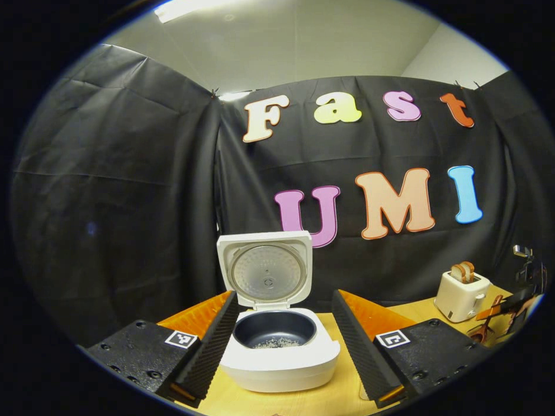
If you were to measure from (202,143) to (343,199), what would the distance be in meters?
0.74

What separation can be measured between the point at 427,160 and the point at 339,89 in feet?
1.91

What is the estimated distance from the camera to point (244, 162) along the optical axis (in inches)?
36.72

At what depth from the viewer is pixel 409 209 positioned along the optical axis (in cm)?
61.9

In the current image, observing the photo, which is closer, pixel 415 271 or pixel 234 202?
pixel 415 271

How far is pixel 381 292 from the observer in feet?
2.17

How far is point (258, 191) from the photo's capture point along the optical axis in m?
0.90

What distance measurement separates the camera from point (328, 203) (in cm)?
75.6

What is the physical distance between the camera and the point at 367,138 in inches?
27.34

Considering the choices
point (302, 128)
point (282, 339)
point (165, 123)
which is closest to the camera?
point (282, 339)

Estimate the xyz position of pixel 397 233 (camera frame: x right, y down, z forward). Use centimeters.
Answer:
(48.1, 11.6, 64.7)

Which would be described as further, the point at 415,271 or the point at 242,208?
the point at 242,208

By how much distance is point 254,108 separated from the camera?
94.8 cm

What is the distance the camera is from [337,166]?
0.75 m

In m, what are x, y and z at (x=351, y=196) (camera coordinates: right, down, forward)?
(0.298, -0.052, 0.724)

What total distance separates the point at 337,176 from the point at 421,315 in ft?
2.34

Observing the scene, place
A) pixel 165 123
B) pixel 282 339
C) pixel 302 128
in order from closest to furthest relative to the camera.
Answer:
1. pixel 282 339
2. pixel 165 123
3. pixel 302 128

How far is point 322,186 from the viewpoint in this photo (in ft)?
2.53

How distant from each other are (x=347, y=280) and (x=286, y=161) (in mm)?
668

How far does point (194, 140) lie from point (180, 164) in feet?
0.62

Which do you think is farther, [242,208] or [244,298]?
[242,208]

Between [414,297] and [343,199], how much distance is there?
24.50 inches

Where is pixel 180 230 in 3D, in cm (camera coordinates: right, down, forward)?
(-38.6, 10.0, 67.5)
